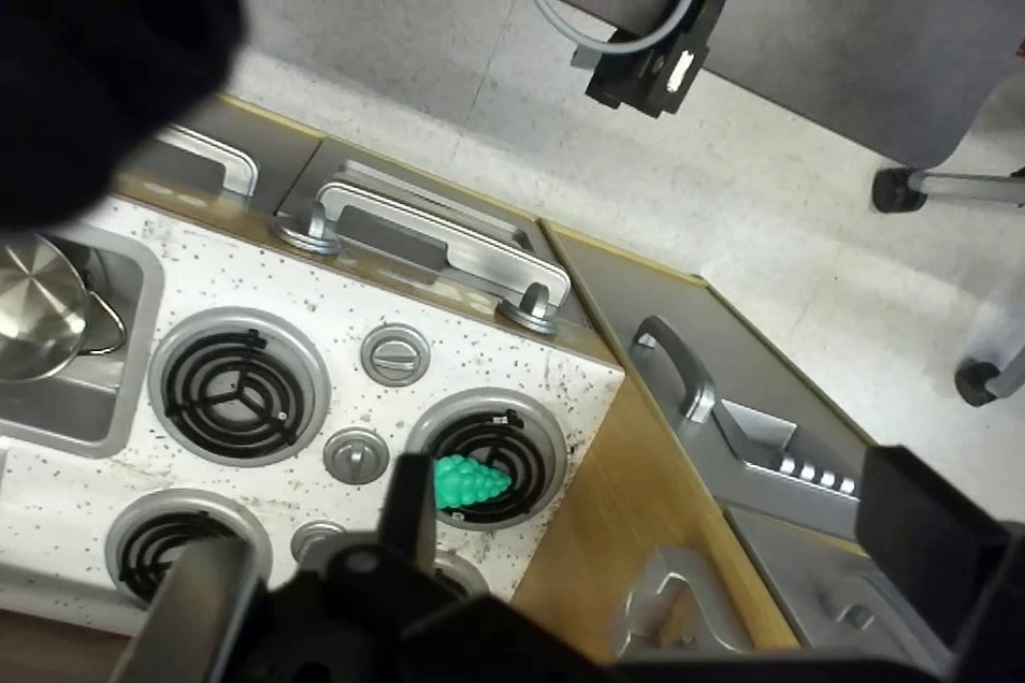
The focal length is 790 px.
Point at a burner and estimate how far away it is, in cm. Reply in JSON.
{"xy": [240, 379], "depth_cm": 59.5}
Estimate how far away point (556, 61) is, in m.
1.060
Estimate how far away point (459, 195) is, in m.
1.066
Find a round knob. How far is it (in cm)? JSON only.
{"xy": [355, 449], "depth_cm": 63.3}
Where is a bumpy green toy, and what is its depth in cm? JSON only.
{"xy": [468, 484], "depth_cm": 62.9}
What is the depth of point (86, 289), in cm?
56.8
